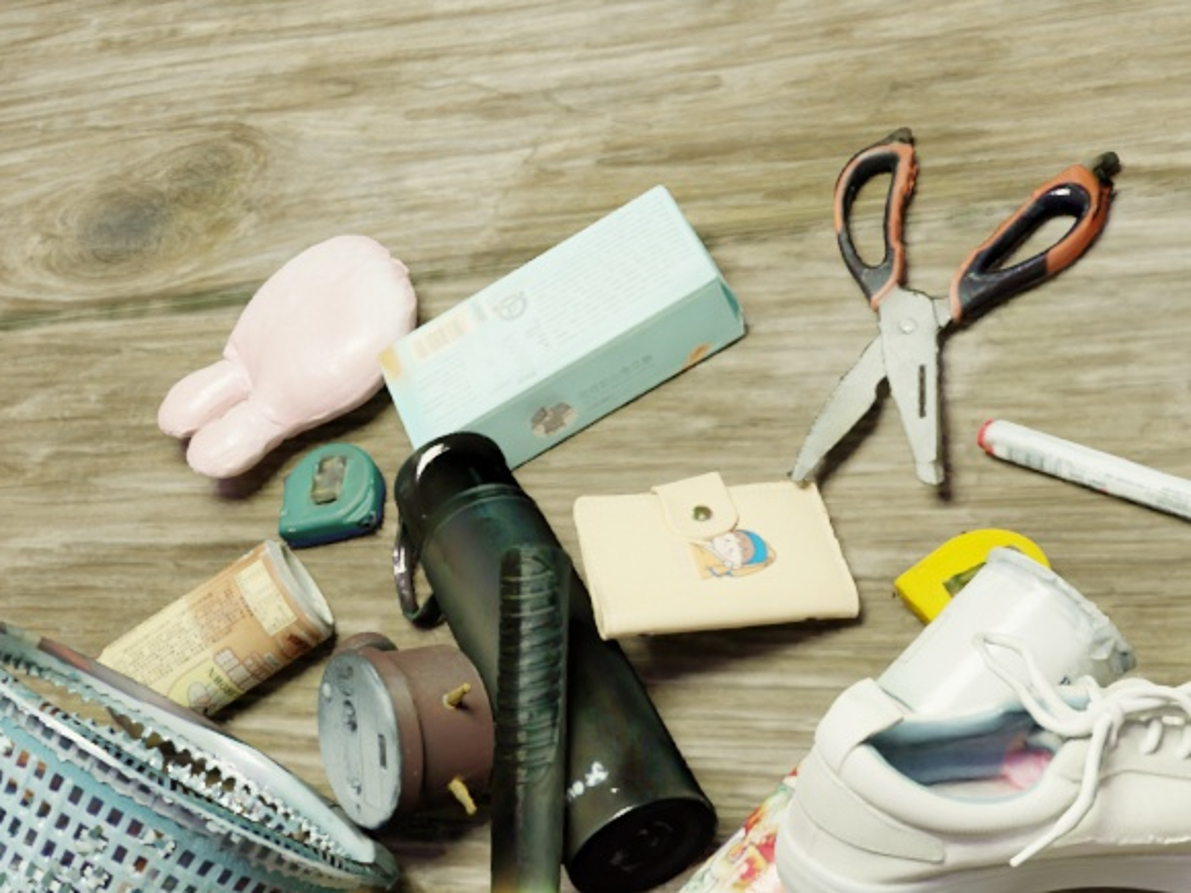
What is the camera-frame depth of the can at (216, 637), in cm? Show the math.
Edges: (118, 672), (296, 554)
Physical span across the view ≈ 10.8 cm
Apparent span = √((296 - 118)² + (672 - 554)²) = 214 px
Focal length ≈ 1880 px
Distance from the camera = focal length × physical span / apparent span = 1880 × 10.8 / 214 = 94.9 cm
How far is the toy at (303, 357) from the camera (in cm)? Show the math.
Edges: (399, 259), (191, 469)
Physical span across the view ≈ 16.1 cm
Apparent span = √((399 - 191)² + (469 - 259)²) = 296 px
Distance from the camera = focal length × physical span / apparent span = 1880 × 16.1 / 296 = 102.3 cm
